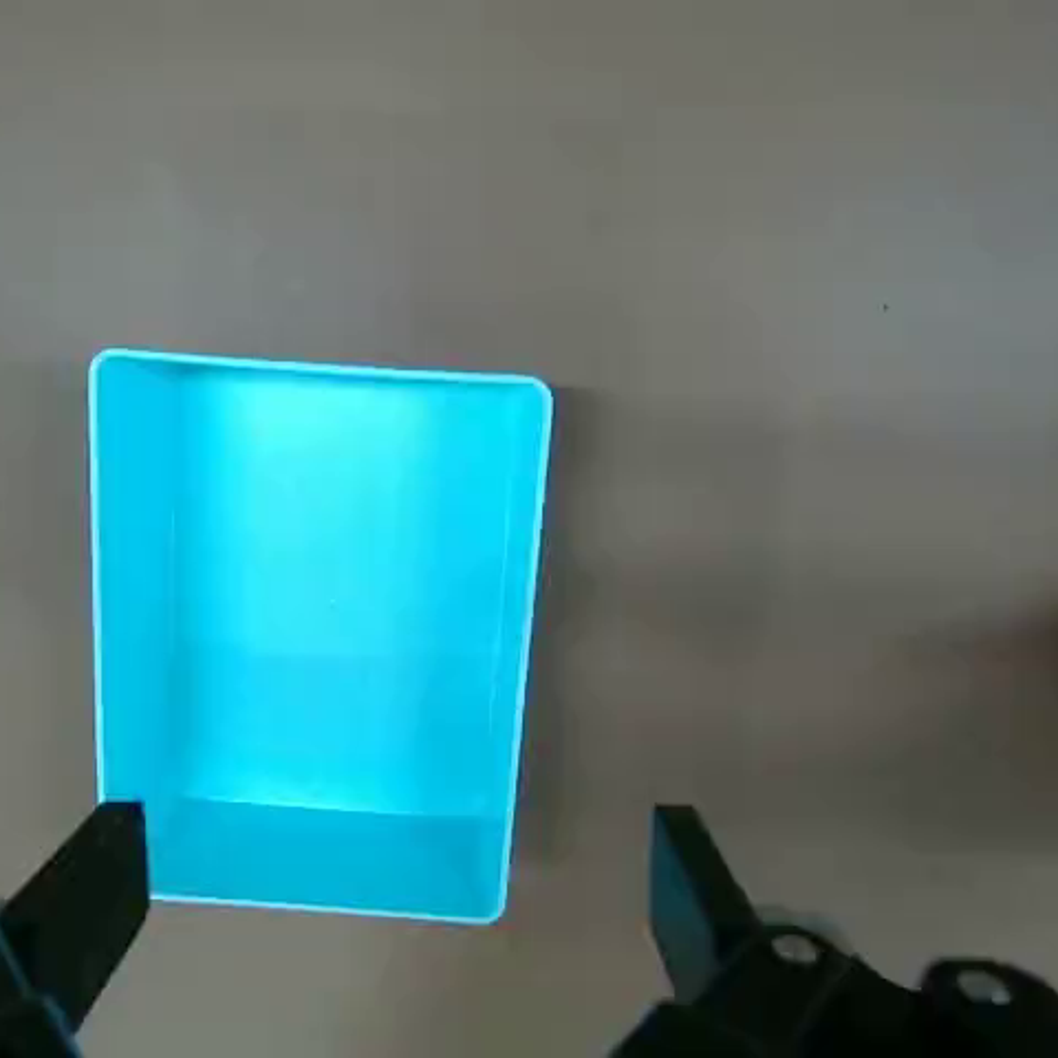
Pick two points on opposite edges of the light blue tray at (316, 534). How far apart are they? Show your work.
Actual size ≈ 33.2 cm
Edges: (287, 907), (322, 366)
Size in the image = √((322 - 287)² + (907 - 366)²) = 542 px
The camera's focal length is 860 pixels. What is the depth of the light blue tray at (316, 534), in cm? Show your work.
Depth = focal length × actual size / size in the image = 860 × 33.2 / 542 = 52.7 cm
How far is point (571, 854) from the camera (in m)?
0.604
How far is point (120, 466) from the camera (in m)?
0.476
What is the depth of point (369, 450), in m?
0.549
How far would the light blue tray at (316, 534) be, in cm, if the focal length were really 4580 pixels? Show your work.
Depth = focal length × actual size / size in the image = 4580 × 33.2 / 542 = 280.5 cm
